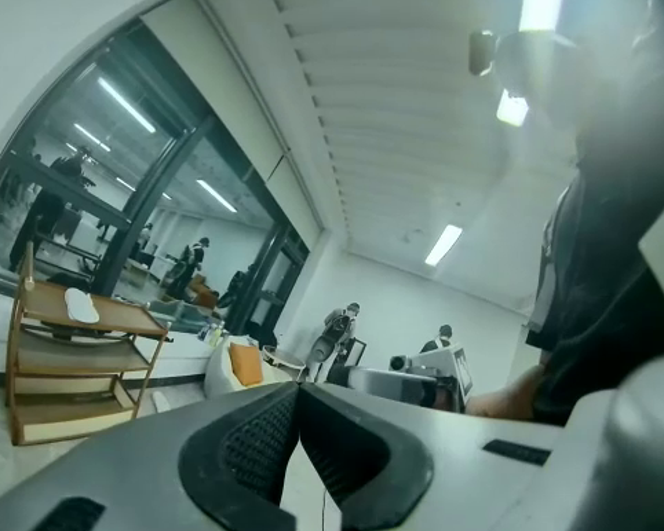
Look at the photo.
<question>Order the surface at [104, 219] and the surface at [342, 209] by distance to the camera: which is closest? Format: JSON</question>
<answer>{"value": "surface at [104, 219]"}</answer>
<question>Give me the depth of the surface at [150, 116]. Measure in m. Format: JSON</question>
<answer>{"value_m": 0.96}</answer>
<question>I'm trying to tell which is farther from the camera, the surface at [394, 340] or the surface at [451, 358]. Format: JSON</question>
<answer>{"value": "surface at [394, 340]"}</answer>
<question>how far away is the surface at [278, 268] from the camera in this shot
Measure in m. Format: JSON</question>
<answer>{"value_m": 3.21}</answer>
